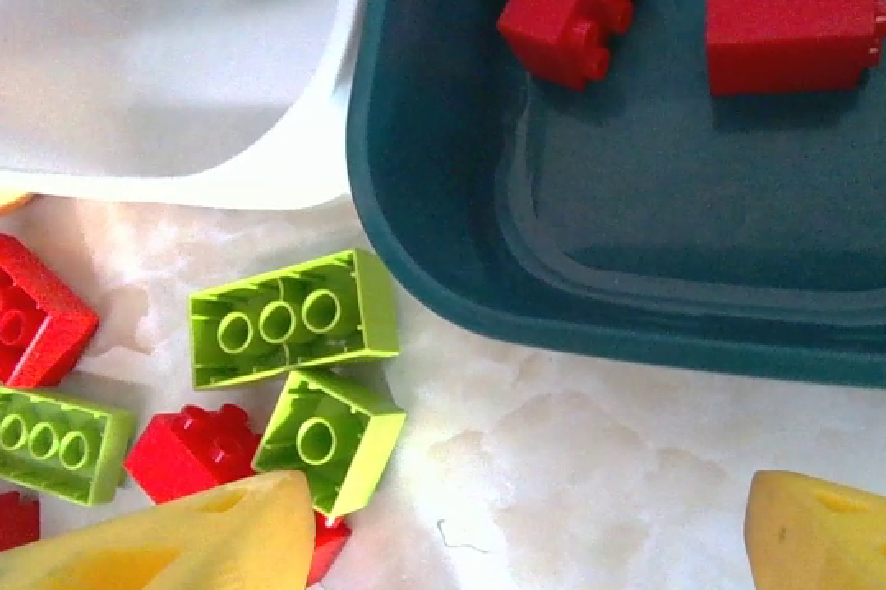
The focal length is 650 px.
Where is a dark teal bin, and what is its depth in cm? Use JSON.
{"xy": [857, 237], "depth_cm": 16.8}
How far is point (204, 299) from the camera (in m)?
0.209
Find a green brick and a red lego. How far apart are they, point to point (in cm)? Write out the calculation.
Green brick: pixel (323, 311), depth ≈ 19.9 cm
Red lego: pixel (564, 10), depth ≈ 17.2 cm
Gap in the image plane ≈ 11.0 cm
Depth gap = 19.9 - 17.2 = 2.7 cm
Total distance = sqrt(gap in the image plane^2 + depth gap^2) = sqrt(11.0^2 + 2.7^2) = 11.3 cm
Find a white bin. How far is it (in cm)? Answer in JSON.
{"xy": [161, 79], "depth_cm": 25.3}
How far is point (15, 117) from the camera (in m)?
0.219
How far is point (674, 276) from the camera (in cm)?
18.0
